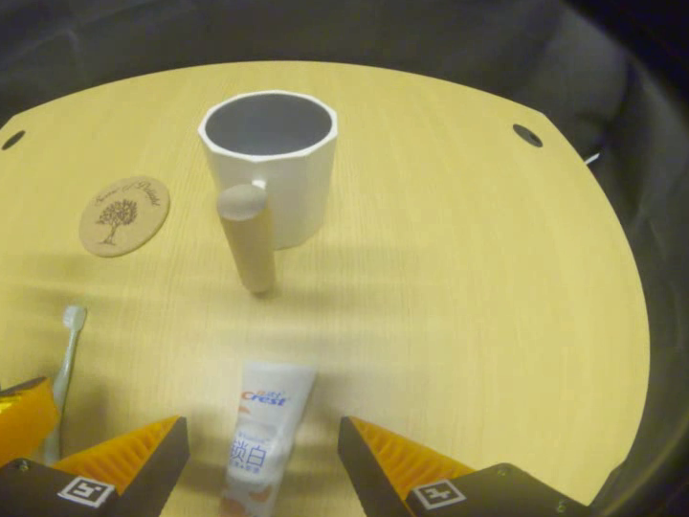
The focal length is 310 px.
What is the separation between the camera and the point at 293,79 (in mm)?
369

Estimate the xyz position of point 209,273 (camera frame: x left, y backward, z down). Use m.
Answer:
(0.101, -0.214, 0.012)

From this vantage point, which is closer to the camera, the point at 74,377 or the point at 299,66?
the point at 74,377

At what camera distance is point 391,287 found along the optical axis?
22.6cm

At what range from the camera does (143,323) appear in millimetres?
187

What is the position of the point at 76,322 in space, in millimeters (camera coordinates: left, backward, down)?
(208, -168, 54)

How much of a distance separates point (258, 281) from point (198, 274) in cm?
6.4

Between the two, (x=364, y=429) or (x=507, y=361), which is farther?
(x=507, y=361)

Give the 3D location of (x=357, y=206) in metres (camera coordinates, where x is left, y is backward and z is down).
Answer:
(-0.012, -0.258, -0.050)

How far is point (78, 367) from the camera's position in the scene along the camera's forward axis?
0.515 feet

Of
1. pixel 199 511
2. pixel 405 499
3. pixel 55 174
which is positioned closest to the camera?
pixel 405 499

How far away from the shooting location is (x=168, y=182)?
0.25 metres

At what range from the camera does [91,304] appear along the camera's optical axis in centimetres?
18.4

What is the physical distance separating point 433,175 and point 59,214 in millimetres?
390

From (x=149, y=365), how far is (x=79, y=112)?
19.21 inches

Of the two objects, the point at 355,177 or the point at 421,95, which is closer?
the point at 355,177

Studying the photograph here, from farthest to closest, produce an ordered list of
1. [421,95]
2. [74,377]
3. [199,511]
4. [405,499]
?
[421,95]
[74,377]
[199,511]
[405,499]

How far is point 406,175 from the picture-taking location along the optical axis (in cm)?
28.6

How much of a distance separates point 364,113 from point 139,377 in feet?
1.26

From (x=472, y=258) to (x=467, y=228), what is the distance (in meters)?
0.03

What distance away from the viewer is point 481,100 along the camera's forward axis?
42.7 centimetres

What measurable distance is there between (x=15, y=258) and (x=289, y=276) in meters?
0.30

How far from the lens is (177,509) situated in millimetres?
121
